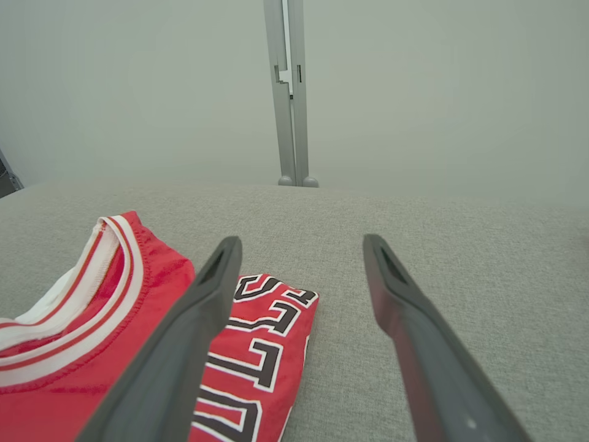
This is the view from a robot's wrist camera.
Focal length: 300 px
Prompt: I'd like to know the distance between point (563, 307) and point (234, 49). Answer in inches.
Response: 28.1 inches

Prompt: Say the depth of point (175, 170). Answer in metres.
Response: 0.873 metres

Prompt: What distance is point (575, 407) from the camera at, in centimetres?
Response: 17.7 centimetres

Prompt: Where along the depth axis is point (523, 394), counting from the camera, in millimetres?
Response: 186 millimetres

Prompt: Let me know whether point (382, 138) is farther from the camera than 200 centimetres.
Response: no

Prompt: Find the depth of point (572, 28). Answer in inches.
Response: 20.4 inches

